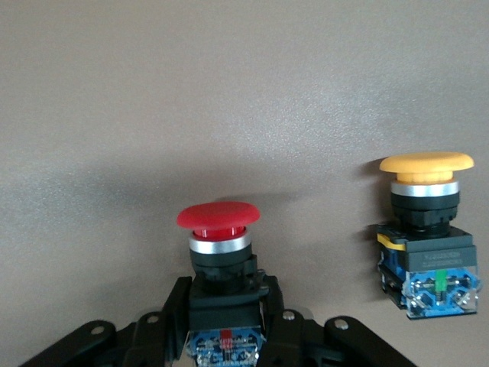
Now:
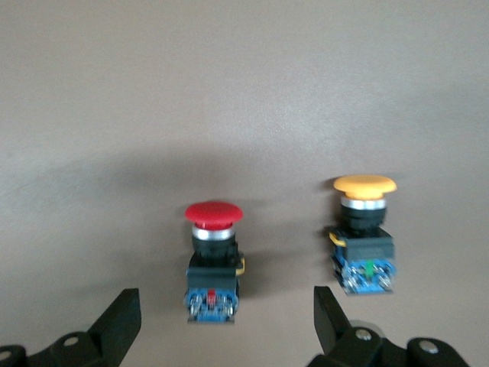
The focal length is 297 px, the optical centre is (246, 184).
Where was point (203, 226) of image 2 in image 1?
[205, 236]
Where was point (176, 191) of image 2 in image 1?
[167, 190]
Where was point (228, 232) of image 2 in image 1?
[241, 241]
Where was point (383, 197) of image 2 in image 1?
[454, 179]
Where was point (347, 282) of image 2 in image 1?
[410, 302]
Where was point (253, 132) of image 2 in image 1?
[265, 105]
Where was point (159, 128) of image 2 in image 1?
[139, 108]
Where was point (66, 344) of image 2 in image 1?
on the gripper
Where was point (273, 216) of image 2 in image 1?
[298, 216]
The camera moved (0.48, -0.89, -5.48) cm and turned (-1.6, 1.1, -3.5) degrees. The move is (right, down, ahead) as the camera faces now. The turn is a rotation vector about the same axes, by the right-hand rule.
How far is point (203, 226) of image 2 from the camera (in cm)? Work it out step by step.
Match in image 1: (205, 236)
Lens distortion: small
Without the rotation = (205, 236) rotated by (1.6, -1.1, 3.5) degrees = (197, 225)
Disparity in x = 197 − 203 = -6 px, too small to triangulate
Depth ≈ 19.3 cm
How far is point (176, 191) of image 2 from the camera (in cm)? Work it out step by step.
Match in image 1: (167, 190)
Lens distortion: small
Without the rotation = (167, 190) rotated by (1.6, -1.1, 3.5) degrees = (161, 177)
Disparity in x = 161 − 176 = -15 px
Pixels from centre = 161 − 246 = -85 px
Depth = (focal length × move right − pixels from centre × move ahead) / disparity = (297 × 0.48 − (-85) × (-5.48)) / (-15) = (142.56 − 465.8) / (-15) = -323.24 / (-15) = 21.5 cm
